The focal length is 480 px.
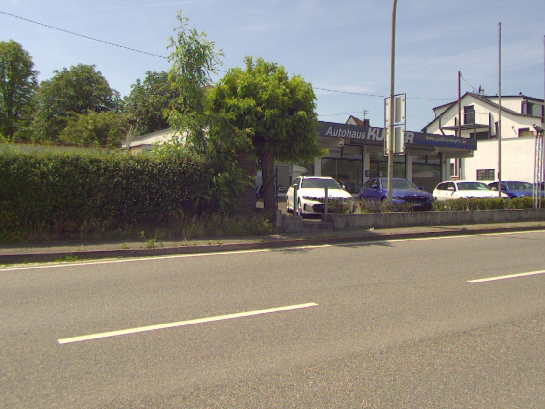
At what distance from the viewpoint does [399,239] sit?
11801mm

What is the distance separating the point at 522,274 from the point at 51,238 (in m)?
8.54

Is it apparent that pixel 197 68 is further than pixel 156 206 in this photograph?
Yes

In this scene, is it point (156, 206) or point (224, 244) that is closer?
point (224, 244)

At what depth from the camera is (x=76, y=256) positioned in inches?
326

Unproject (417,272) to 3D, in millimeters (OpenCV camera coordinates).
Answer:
(2280, 1020, 7842)

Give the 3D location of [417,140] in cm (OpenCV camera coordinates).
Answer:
(879, -379, 2981)

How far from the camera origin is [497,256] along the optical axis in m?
9.62

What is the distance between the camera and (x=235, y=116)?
40.3ft

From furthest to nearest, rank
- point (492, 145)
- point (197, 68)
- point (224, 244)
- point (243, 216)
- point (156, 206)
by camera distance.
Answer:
point (492, 145) > point (243, 216) > point (197, 68) > point (156, 206) > point (224, 244)

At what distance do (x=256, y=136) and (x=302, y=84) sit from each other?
1.99 meters

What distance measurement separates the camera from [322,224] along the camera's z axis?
13273 mm

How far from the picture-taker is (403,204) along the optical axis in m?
15.3

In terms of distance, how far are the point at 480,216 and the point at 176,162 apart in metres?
11.5

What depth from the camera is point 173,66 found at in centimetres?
1136

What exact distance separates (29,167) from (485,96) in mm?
47456

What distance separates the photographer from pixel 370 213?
14.2 meters

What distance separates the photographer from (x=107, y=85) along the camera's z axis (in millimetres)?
41720

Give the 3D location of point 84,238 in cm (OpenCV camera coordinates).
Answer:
(-383, 66, 945)

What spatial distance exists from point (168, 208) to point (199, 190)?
825 millimetres

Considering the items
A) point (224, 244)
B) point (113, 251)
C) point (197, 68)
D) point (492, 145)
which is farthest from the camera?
point (492, 145)

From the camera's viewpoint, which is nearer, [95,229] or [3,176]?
[3,176]

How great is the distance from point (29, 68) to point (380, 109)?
51992 millimetres
